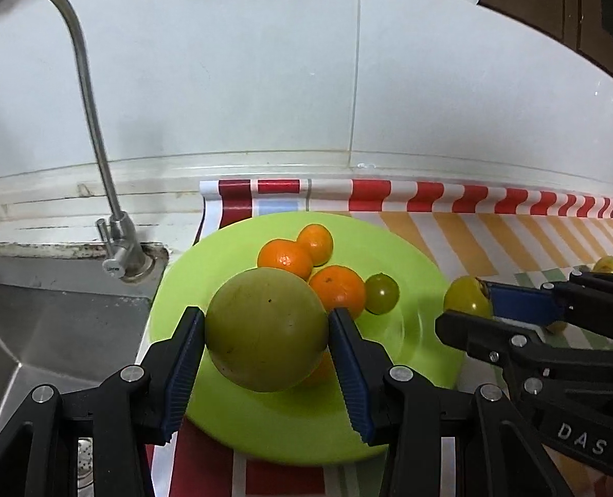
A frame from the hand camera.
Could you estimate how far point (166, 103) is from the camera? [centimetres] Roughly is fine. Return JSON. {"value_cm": 27}
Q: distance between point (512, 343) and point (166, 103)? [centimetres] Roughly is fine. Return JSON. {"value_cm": 33}
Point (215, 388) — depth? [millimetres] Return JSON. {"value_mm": 164}
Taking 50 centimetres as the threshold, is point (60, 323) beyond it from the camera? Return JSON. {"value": false}
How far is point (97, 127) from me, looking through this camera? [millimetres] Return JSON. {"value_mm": 185}
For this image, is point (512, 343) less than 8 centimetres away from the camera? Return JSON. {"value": false}
